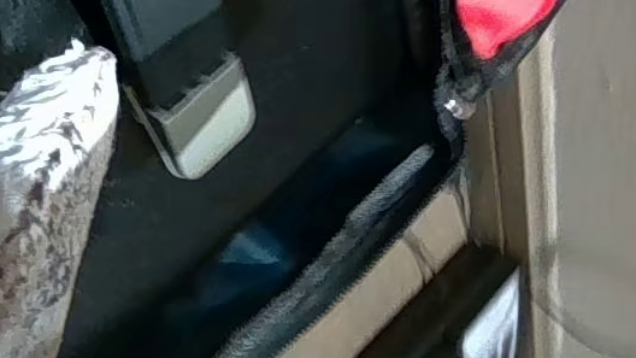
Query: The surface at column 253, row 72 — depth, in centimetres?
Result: 21 cm
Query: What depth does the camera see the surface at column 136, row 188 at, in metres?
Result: 0.20 m
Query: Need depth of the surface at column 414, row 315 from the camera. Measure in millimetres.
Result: 606 mm
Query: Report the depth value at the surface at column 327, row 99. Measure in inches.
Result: 9 in
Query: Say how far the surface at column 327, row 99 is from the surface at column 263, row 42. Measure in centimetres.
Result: 3 cm
